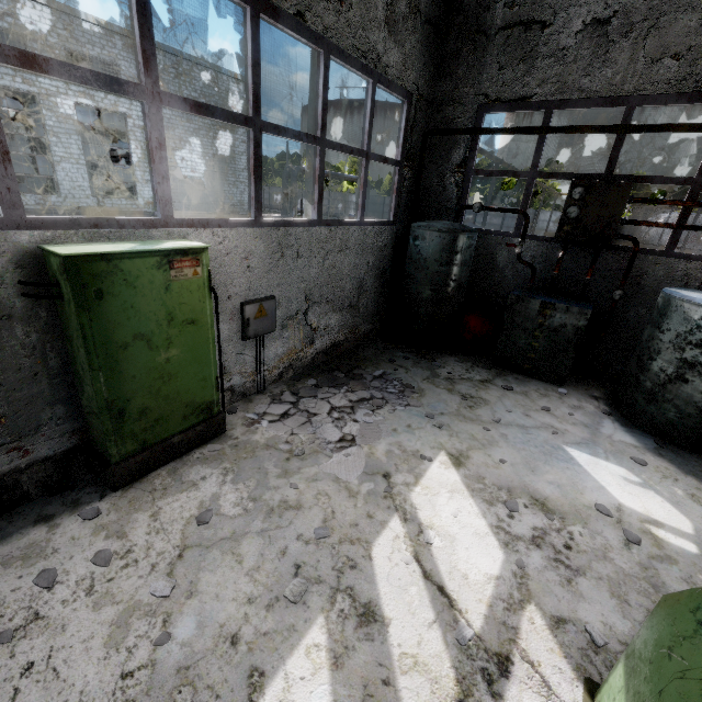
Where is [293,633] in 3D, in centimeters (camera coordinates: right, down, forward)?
(-44, 217, 269)

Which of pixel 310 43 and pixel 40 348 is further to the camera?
pixel 310 43

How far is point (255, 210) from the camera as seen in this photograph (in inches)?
189

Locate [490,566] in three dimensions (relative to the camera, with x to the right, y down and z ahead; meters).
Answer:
(1.33, 2.05, 3.34)

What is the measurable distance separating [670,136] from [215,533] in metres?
106

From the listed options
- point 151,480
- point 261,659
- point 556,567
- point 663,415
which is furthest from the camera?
point 663,415

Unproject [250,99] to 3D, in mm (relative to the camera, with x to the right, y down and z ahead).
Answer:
(-1229, -3082, 4297)

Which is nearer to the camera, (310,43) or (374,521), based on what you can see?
(374,521)

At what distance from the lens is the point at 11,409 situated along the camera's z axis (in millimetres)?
3209

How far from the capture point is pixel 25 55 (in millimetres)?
2676

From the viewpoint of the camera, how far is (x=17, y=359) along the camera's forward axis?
3135mm

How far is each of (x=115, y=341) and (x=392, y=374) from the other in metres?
4.70

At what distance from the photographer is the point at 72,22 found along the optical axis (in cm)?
1945

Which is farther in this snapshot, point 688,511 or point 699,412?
point 699,412

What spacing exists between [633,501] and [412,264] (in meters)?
5.44

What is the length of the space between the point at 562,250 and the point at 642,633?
6.68m

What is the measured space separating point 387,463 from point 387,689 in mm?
2294

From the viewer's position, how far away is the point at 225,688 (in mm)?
2365

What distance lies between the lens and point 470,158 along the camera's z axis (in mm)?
7703

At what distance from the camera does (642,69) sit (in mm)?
5840

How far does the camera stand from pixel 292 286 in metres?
5.79

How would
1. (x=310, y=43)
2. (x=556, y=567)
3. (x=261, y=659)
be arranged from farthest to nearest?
(x=310, y=43) > (x=556, y=567) > (x=261, y=659)

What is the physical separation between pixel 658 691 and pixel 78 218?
522cm
